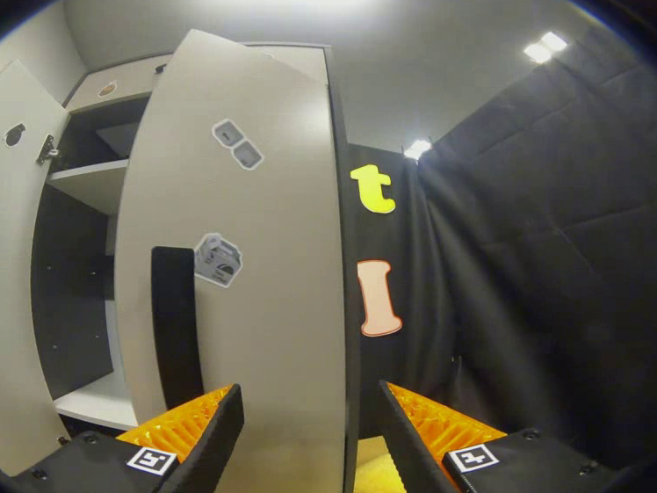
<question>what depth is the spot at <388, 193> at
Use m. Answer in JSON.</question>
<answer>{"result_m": 1.119}</answer>
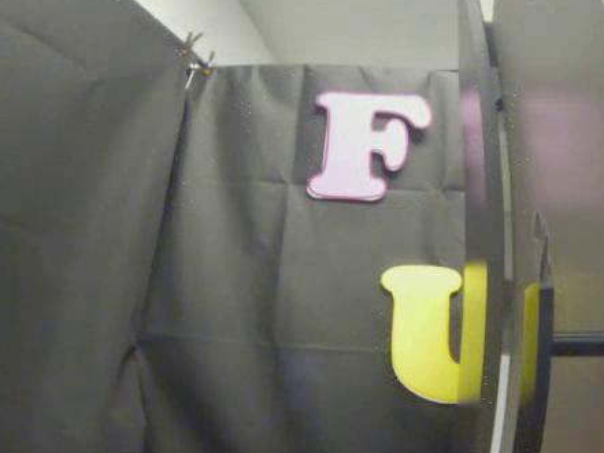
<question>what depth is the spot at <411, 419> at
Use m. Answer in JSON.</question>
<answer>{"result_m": 0.726}</answer>
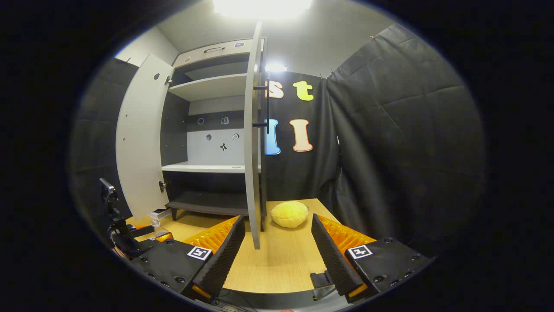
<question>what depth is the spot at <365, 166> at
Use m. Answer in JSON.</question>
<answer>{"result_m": 0.762}</answer>
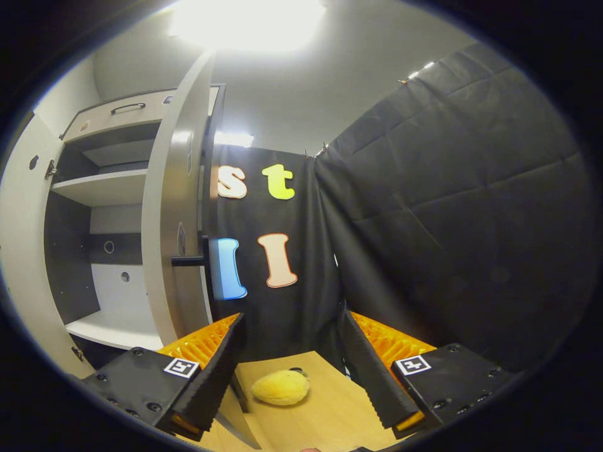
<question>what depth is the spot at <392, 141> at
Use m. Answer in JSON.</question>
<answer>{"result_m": 0.702}</answer>
